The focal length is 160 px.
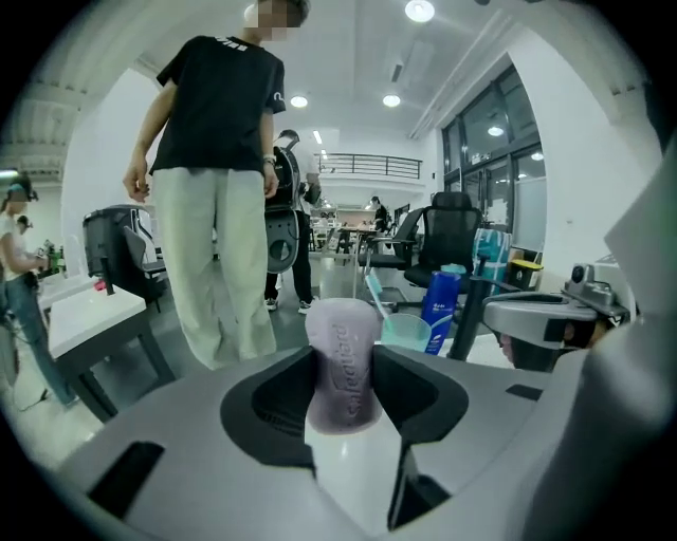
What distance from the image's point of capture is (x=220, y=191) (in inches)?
14.95

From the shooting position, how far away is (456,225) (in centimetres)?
114.0

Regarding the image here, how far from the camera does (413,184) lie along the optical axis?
5200mm

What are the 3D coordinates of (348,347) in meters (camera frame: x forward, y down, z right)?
(0.086, 0.045, 0.005)

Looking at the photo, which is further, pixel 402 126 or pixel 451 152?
pixel 402 126

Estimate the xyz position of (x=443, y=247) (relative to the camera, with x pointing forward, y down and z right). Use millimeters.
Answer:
(1210, -186, 880)

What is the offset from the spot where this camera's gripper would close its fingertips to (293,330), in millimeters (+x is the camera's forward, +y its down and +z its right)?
(977, 384, -341)

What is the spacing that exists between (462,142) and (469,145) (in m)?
0.320

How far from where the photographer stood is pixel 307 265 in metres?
1.194

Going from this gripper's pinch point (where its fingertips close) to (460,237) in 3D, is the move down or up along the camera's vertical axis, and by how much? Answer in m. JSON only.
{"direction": "up", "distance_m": 0.321}

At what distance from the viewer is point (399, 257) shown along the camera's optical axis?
59.98 inches

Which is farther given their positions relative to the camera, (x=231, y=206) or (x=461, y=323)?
(x=231, y=206)

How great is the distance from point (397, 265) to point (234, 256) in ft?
4.111

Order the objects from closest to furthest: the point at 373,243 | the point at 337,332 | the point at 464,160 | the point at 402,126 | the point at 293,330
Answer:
the point at 337,332 → the point at 293,330 → the point at 373,243 → the point at 464,160 → the point at 402,126

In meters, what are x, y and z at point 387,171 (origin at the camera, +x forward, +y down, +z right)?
(5.212, -3.614, 1.760)

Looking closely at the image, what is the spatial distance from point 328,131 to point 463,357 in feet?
23.305

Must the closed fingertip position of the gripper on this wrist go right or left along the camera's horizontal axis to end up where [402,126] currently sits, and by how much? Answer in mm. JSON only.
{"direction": "right", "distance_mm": 2261}

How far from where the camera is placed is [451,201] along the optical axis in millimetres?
1155

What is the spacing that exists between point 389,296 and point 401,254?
1.684 ft

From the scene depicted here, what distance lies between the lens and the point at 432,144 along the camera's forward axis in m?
4.015

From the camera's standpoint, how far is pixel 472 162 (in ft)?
8.912

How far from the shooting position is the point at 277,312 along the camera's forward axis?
4.260 ft

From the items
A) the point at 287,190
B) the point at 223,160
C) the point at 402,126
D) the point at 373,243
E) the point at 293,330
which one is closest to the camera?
the point at 223,160

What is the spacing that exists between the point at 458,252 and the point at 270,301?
1.608 m

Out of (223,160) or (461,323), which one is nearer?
(461,323)

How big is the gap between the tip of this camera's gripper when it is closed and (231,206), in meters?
0.504

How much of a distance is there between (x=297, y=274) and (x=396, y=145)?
254.96 inches
